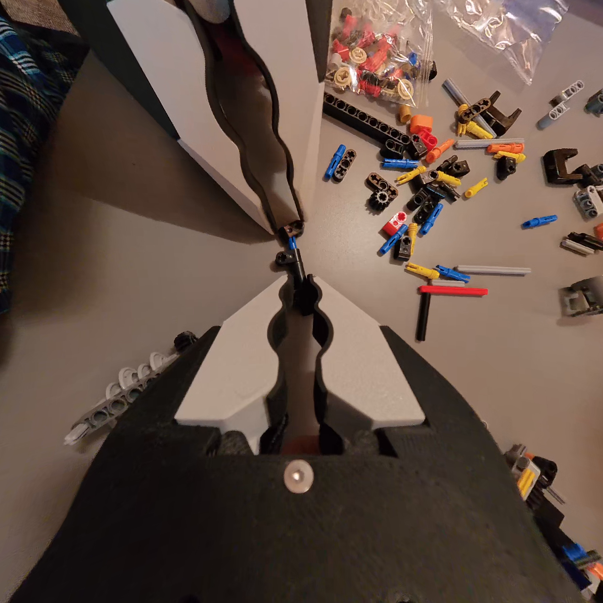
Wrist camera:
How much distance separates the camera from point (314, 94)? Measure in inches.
4.2 inches
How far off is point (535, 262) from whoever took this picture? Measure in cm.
18.1 centimeters
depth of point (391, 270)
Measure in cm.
16.6 centimeters
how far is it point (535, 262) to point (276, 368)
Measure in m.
0.209 meters
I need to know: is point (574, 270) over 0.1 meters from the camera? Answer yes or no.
yes
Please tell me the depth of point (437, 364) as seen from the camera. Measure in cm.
16.2 centimeters
